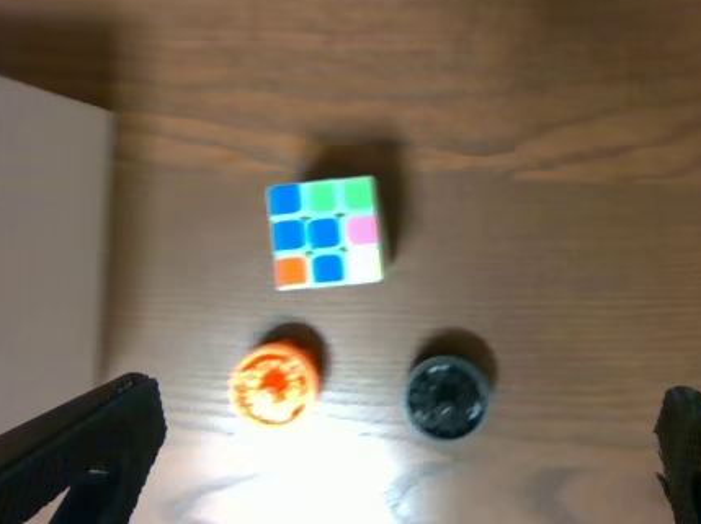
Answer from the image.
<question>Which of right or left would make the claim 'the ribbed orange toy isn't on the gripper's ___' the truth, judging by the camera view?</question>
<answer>Right</answer>
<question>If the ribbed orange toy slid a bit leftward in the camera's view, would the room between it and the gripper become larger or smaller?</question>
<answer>Larger</answer>
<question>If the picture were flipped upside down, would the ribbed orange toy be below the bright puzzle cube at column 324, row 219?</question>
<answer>No</answer>
